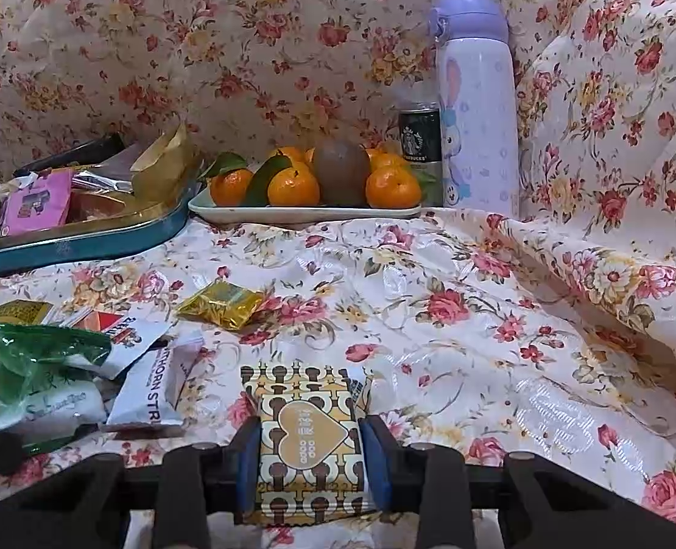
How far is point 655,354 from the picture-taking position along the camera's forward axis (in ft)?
0.630

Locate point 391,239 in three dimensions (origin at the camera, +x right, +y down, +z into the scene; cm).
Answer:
(3.6, -2.4, 30.8)

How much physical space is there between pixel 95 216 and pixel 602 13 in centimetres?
43.8

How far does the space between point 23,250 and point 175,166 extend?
15.0cm

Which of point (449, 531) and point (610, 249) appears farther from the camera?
point (610, 249)

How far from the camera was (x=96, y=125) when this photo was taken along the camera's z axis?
442 millimetres

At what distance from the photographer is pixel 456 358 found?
0.194 m

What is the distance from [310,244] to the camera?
11.40 inches

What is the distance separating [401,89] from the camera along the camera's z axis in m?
0.410

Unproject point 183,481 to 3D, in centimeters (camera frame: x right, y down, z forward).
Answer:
(-2.8, 3.7, 7.2)

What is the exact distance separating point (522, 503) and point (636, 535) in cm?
2.2

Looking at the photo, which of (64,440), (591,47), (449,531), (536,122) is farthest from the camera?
(536,122)

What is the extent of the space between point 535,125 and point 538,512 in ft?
1.159

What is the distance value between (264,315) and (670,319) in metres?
0.201

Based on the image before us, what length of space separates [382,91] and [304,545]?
15.62 inches

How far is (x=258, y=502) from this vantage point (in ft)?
0.378

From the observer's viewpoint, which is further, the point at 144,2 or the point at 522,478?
the point at 144,2

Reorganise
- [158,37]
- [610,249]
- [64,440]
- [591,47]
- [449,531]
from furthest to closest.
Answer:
1. [158,37]
2. [591,47]
3. [610,249]
4. [64,440]
5. [449,531]

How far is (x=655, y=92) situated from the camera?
20.0 cm

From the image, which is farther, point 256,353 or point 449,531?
point 256,353

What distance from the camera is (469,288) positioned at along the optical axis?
0.816ft

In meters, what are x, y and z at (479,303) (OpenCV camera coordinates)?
(0.077, 0.015, 0.240)

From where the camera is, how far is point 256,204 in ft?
1.182
